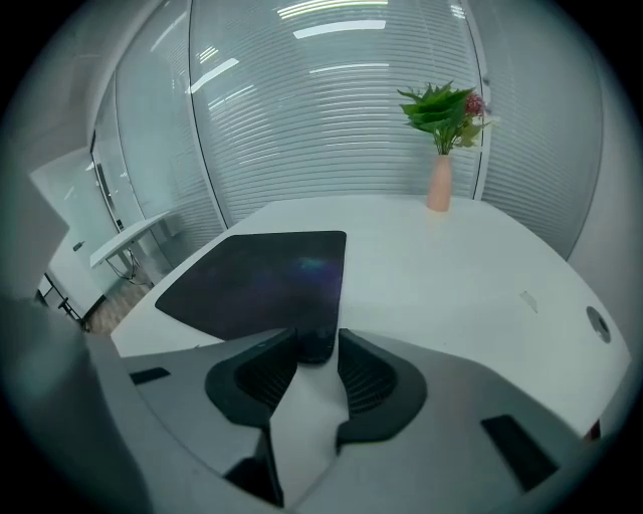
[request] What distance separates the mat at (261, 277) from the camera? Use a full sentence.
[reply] In this image, the depth of the mat at (261, 277) is roughly 7.6 in.
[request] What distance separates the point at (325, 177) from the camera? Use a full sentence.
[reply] In this image, the depth of the point at (325, 177) is roughly 19.9 in.
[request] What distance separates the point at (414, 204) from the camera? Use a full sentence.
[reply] In this image, the depth of the point at (414, 204) is roughly 14.5 in.
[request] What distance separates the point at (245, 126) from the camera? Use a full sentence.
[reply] In this image, the depth of the point at (245, 126) is roughly 17.6 in.
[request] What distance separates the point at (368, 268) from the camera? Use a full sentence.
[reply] In this image, the depth of the point at (368, 268) is roughly 7.3 in.
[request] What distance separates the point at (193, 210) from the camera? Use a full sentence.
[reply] In this image, the depth of the point at (193, 210) is roughly 28.8 in.
